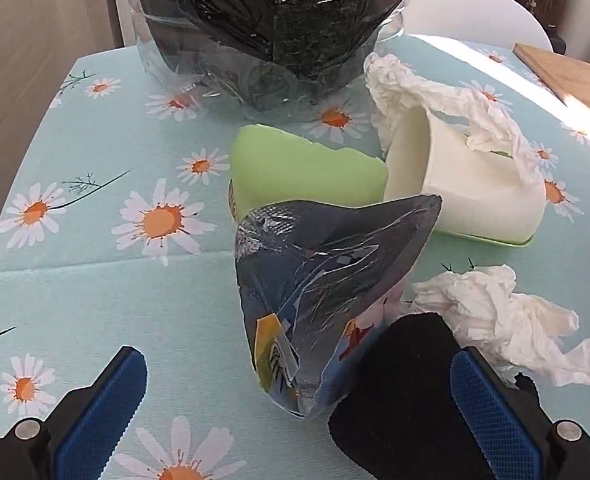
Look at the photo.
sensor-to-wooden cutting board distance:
34.9cm
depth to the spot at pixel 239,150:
14.8cm
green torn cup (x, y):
297,169
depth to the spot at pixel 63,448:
6.0cm
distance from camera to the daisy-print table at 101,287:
19.8cm
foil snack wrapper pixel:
329,287
